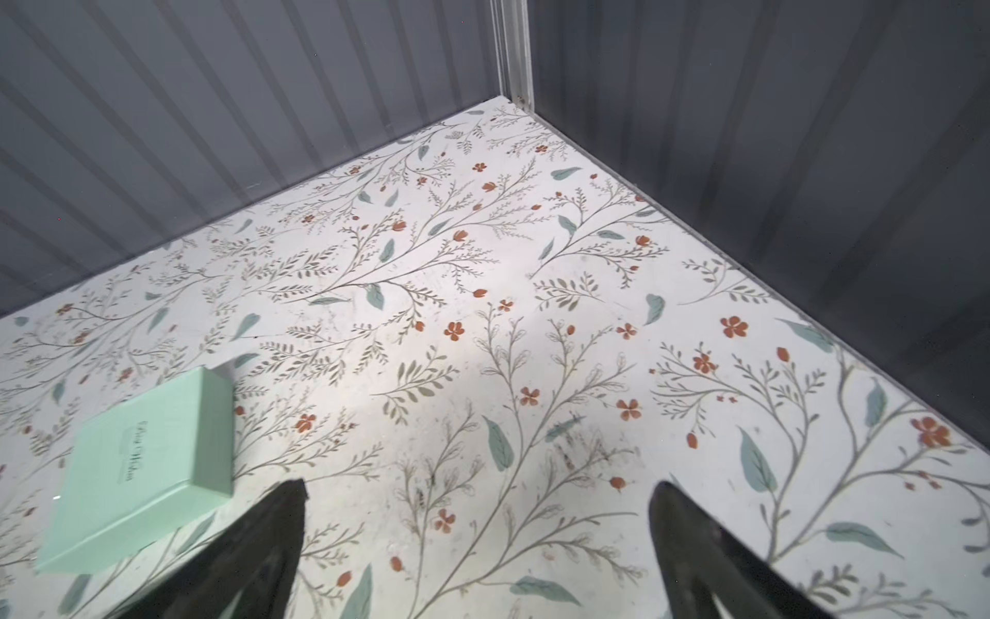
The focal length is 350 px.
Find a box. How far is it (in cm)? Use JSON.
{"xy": [149, 473], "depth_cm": 21.6}
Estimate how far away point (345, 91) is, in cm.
45.6
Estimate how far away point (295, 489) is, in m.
0.090
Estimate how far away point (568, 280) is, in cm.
28.7
